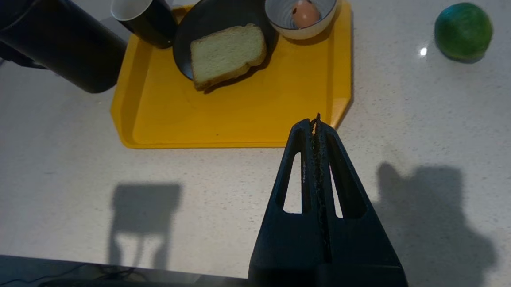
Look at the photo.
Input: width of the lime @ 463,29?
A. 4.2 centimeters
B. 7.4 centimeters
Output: B
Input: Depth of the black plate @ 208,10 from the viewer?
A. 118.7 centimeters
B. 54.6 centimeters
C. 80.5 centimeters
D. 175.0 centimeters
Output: B
